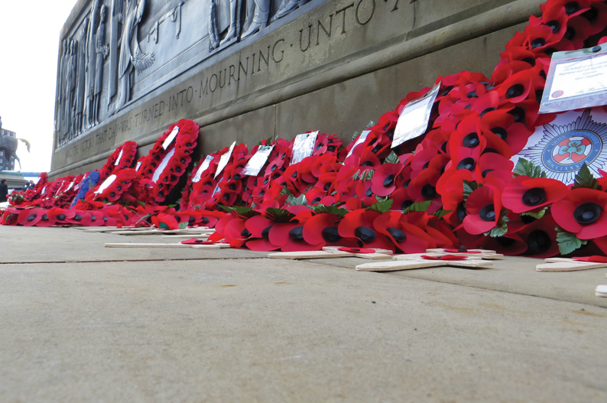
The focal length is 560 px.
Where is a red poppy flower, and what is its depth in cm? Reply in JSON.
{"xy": [532, 193], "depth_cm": 68.0}
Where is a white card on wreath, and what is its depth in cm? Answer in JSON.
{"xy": [415, 118], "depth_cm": 97.8}
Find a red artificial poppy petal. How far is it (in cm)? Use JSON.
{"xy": [444, 257], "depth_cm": 62.2}
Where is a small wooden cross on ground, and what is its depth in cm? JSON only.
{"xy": [425, 262], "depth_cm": 59.5}
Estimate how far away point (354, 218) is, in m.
0.745
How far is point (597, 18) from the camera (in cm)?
85.5
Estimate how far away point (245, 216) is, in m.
0.785
